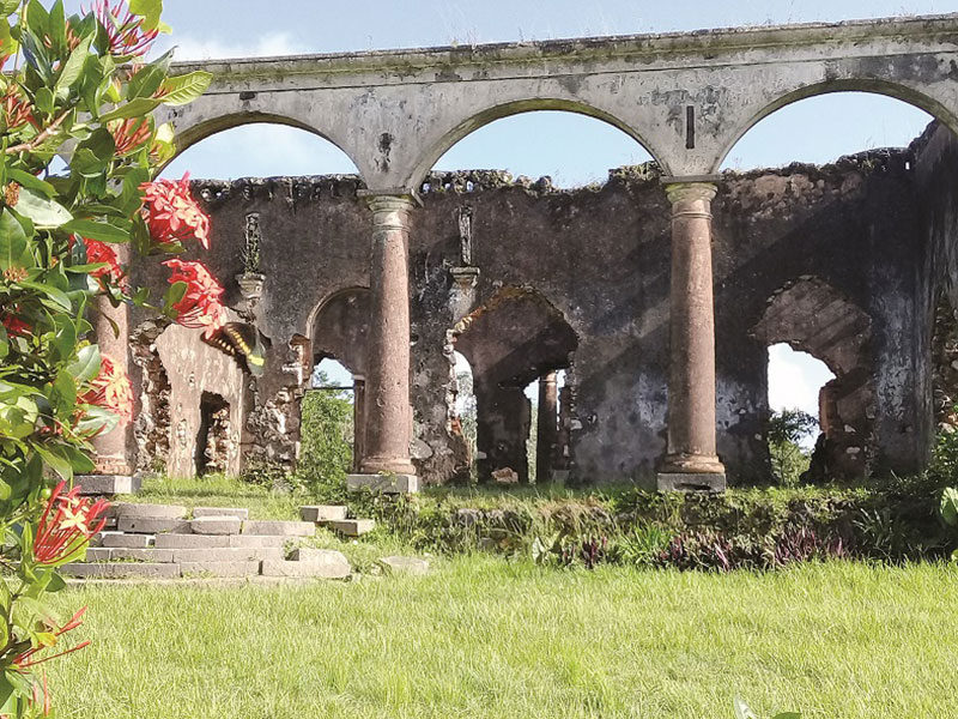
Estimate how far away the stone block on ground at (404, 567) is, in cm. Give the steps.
Edges: (379, 565), (429, 565)
Real size ≈ 39.1 cm
Apparent size = 429 - 379 = 50 px
Focal length ≈ 1010 px
Depth = focal length × real size / apparent size = 1010 × 39.1 / 50 = 789.8 cm
